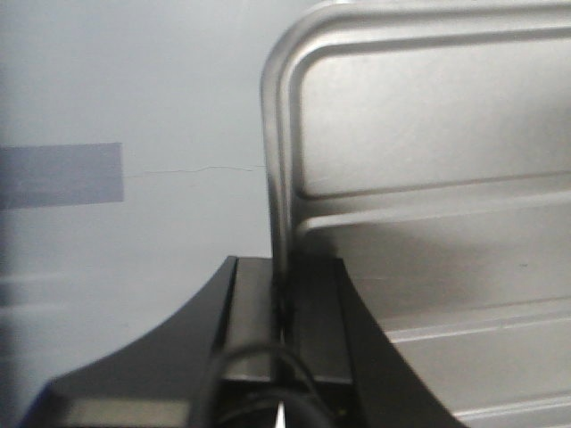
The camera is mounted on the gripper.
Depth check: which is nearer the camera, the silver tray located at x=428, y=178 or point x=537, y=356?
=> the silver tray located at x=428, y=178
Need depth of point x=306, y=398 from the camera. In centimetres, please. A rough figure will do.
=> 7 cm
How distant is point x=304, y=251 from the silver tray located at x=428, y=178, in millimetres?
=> 39 mm
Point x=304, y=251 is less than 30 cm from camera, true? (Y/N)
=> Y
